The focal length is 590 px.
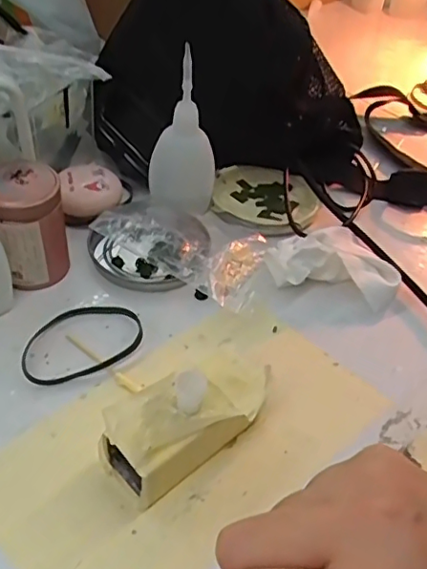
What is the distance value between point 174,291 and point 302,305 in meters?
0.082

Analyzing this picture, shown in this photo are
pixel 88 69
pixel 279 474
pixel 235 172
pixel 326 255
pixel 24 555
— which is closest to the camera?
pixel 24 555

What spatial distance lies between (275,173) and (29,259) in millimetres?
207

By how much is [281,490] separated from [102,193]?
230 millimetres

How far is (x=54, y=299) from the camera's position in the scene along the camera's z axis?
363mm

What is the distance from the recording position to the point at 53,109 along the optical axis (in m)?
0.399

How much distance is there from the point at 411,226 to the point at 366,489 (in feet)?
0.996

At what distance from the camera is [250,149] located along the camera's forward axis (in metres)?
0.458

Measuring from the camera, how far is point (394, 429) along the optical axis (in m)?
0.314

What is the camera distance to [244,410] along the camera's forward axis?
10.76 inches

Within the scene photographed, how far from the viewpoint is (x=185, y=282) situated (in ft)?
1.187

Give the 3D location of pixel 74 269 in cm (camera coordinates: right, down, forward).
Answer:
(-8.9, -0.9, 37.7)

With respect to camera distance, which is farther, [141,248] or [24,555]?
[141,248]

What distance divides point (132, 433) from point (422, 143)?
40.3cm

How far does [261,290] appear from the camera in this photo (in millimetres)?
375

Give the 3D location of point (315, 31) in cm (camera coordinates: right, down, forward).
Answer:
(13.2, -32.7, 77.0)

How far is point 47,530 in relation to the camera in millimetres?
260

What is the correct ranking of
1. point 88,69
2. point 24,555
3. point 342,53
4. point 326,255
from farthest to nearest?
point 342,53 → point 88,69 → point 326,255 → point 24,555

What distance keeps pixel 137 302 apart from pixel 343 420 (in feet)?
0.459

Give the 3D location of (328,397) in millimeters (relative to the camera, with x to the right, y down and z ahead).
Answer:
(63, 62, 324)

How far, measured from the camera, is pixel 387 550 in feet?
0.536

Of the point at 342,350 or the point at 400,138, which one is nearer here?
the point at 342,350

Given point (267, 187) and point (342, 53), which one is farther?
point (342, 53)
